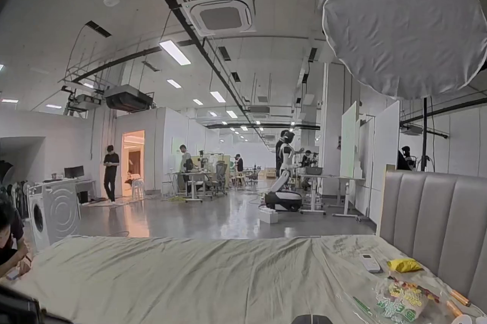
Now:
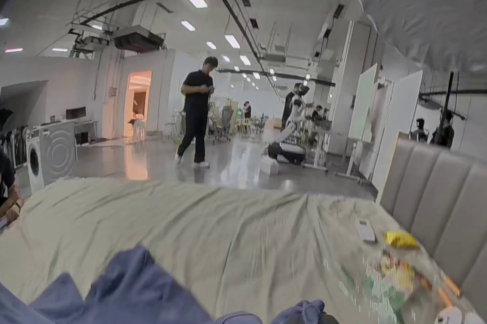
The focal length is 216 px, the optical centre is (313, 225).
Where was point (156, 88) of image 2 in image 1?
[149, 147]
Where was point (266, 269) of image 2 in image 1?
[284, 308]
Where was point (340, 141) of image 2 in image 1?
[333, 182]
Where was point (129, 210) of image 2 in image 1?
[144, 266]
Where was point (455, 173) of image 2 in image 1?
[442, 192]
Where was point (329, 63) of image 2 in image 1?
[311, 108]
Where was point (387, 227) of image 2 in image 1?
[390, 256]
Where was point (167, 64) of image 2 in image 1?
[158, 122]
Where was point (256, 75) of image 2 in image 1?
[244, 128]
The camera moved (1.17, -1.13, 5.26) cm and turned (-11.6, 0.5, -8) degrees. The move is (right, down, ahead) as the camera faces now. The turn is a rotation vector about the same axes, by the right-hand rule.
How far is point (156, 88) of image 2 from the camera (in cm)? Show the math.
In image 1: (149, 147)
Lens distortion: too large to triangulate
Estimated depth ≈ 461.5 cm
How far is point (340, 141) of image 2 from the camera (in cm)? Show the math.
In image 1: (333, 182)
Lens distortion: small
Corrected for the turn = (333, 182) rotated by (11.6, -0.5, 8) degrees = (342, 138)
Disparity in y = 138 − 141 = -3 px, too small to triangulate
Estimated depth ≈ 495.8 cm
